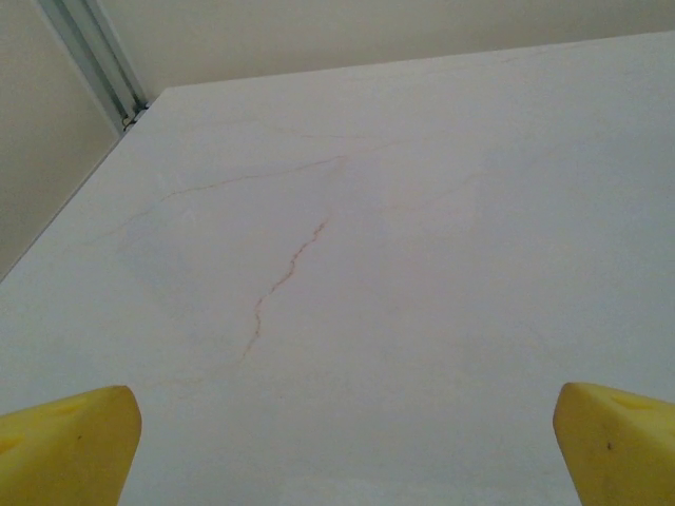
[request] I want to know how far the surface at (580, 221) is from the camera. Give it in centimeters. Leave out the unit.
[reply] 21.9
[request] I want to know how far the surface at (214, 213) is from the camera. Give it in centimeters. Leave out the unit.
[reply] 27.6
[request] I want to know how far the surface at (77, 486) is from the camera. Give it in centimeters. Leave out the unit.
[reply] 7.5
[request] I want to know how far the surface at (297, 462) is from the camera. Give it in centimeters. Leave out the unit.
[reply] 16.0
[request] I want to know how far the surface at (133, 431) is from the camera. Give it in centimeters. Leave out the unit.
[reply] 9.3
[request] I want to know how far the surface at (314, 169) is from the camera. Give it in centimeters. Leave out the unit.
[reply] 29.3
